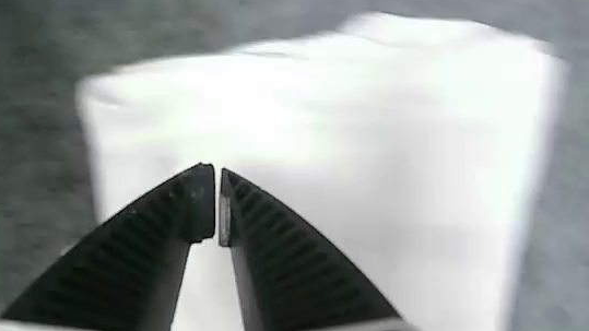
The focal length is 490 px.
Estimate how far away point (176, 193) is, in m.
0.12
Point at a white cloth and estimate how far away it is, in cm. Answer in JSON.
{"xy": [398, 130], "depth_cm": 18.0}
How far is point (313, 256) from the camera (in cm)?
9.9
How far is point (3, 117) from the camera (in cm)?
15.6
